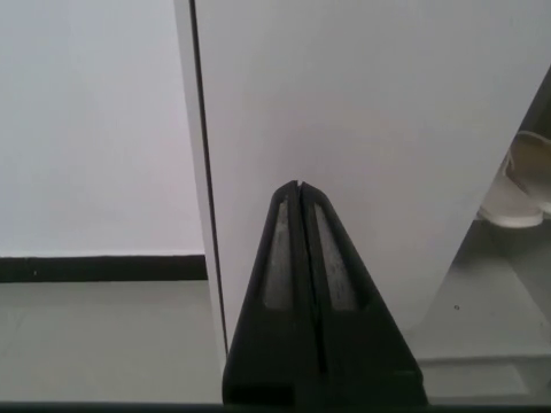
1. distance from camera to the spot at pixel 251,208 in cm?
~27.5 centimeters
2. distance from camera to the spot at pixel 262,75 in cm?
~21.6 centimeters
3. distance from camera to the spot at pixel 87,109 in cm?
~48.0 centimeters
